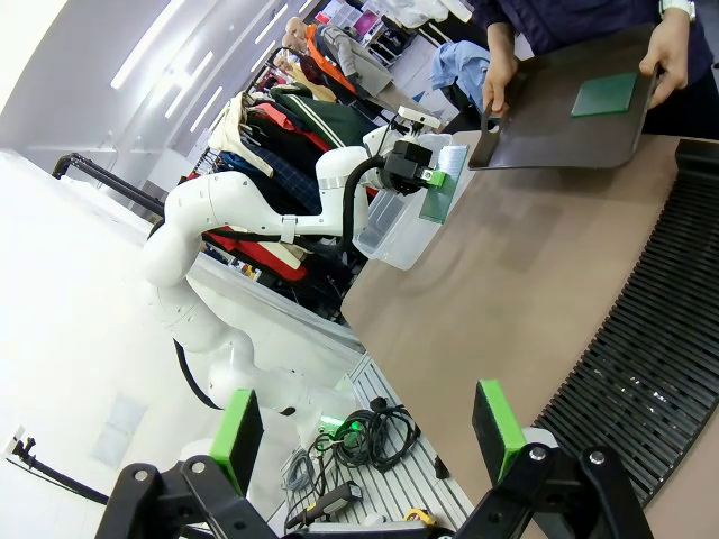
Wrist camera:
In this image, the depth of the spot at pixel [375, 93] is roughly 312.4 centimetres.
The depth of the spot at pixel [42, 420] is 174.5 centimetres.
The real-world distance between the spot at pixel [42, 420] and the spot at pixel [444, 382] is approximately 239.3 centimetres.
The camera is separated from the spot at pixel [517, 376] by 51.8 centimetres.
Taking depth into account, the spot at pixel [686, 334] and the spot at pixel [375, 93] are 323.0 centimetres apart.
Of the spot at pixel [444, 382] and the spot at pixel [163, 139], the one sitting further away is the spot at pixel [163, 139].
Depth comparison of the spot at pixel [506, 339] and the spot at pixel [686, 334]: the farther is the spot at pixel [506, 339].
